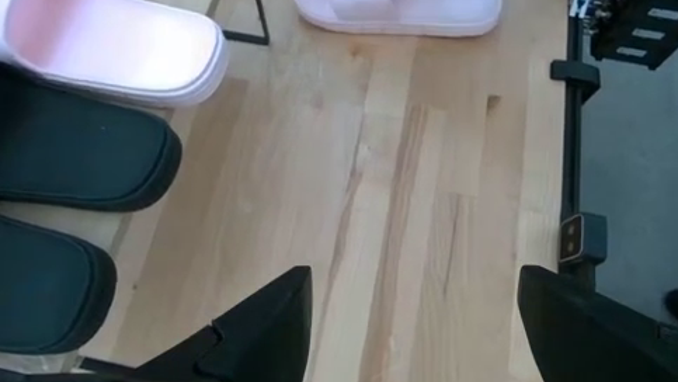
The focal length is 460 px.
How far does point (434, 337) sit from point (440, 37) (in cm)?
36.5

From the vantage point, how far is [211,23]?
1.192 ft

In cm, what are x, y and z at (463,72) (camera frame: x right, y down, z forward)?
(15.3, -14.5, 55.0)

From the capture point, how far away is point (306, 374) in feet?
1.426

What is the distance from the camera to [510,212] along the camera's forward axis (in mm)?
483

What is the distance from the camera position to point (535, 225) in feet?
1.567

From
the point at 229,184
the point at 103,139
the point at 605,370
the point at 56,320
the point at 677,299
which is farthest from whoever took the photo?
the point at 677,299

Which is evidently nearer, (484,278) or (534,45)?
(484,278)

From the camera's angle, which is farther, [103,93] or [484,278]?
[484,278]

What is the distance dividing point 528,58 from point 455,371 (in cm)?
38.5

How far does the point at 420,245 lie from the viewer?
0.475 metres

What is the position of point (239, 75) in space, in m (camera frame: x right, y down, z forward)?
(-0.118, -0.139, 0.559)

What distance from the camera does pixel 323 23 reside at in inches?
22.42

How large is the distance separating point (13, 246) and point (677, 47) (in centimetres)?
90.3

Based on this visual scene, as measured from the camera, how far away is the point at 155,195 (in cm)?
32.3

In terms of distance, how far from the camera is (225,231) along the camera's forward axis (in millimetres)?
490

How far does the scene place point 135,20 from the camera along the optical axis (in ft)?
1.232

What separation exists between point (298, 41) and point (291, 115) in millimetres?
106

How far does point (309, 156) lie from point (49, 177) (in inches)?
10.11

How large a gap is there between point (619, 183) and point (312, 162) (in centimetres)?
126.9

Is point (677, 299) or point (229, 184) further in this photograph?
point (677, 299)

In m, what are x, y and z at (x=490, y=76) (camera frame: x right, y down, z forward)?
(0.186, -0.140, 0.547)

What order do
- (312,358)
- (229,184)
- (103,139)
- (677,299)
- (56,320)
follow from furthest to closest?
(677,299) > (229,184) > (312,358) > (103,139) > (56,320)
